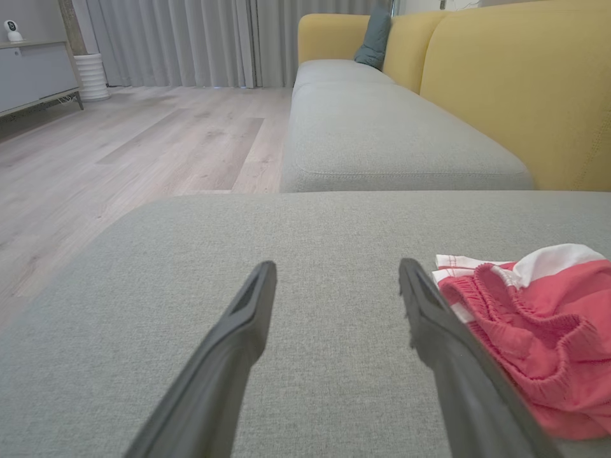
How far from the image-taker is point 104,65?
346.0cm

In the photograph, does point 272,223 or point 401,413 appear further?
point 272,223

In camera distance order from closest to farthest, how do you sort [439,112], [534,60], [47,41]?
[534,60] → [439,112] → [47,41]

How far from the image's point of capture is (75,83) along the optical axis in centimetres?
254.8

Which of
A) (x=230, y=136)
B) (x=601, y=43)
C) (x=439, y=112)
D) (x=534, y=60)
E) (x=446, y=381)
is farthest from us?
(x=230, y=136)

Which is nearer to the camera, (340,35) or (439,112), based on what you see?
(439,112)

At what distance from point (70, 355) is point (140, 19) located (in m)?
3.99

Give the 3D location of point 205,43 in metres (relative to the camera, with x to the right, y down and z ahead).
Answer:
(-1.019, -1.914, 3.354)

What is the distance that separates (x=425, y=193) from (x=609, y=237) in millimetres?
236

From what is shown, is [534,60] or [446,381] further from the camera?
[534,60]

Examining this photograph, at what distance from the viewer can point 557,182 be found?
629mm

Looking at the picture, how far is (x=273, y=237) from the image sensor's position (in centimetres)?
36.2

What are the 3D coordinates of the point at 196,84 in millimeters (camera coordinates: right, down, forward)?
(-1175, -1580, 3560)

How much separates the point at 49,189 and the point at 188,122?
1097 mm

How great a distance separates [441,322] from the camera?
7.4 cm

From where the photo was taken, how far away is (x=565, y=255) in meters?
0.25

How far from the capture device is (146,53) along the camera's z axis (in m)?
3.41

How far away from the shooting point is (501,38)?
2.769 feet

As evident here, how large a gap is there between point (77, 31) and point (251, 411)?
3.59 meters

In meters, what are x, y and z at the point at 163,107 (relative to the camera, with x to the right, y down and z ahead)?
(-1.137, -0.979, 2.650)

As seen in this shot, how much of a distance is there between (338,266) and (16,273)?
1.03m

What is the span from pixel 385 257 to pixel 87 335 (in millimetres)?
272

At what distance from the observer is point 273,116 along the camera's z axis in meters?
2.42
